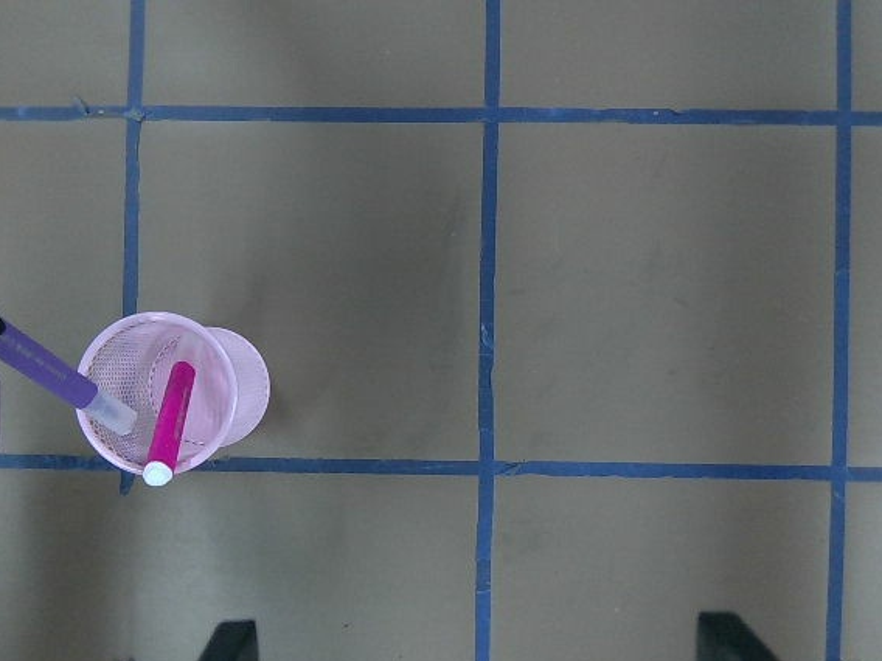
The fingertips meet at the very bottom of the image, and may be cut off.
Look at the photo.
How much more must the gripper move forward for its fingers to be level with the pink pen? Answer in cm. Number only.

22.6

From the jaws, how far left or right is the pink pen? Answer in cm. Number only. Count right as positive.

-15.0

